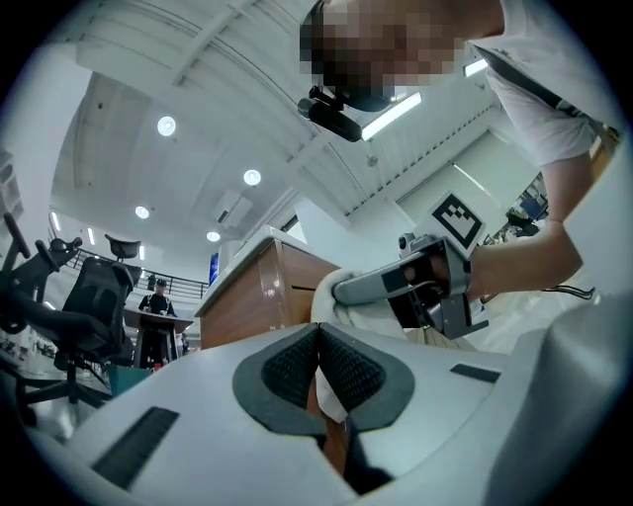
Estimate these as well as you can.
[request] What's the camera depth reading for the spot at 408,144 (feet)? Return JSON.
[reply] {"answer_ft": 9.0}
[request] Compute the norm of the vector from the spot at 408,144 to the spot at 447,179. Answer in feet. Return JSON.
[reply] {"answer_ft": 4.7}
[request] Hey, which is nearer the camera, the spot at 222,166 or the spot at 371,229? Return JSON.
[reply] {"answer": "spot at 371,229"}
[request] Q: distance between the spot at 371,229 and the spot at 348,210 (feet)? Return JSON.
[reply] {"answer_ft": 2.8}
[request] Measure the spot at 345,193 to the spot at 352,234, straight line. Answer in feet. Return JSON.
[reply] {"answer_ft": 3.7}
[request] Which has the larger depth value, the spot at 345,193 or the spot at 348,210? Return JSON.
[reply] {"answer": "spot at 348,210"}
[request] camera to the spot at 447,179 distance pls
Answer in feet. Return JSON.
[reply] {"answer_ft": 9.7}
